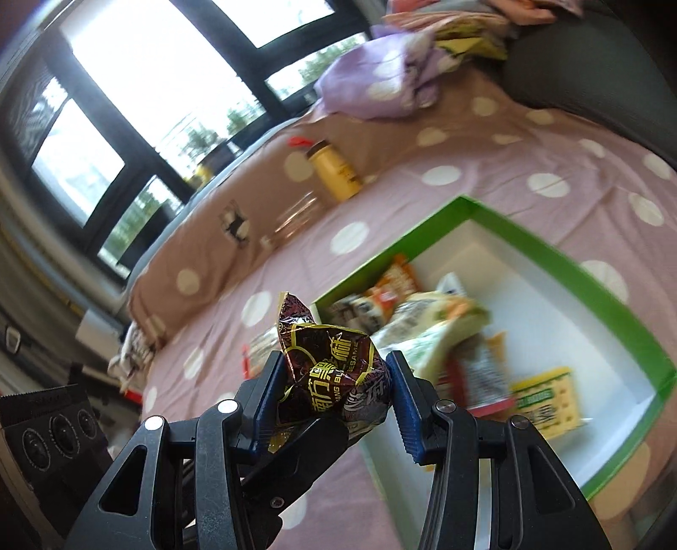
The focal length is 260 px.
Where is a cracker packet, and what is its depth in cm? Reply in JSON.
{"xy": [337, 371], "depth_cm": 8.7}
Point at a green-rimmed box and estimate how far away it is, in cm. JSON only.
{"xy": [558, 316], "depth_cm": 17.1}
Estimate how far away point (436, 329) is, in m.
0.157
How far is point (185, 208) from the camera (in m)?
0.605
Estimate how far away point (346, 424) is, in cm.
8.7
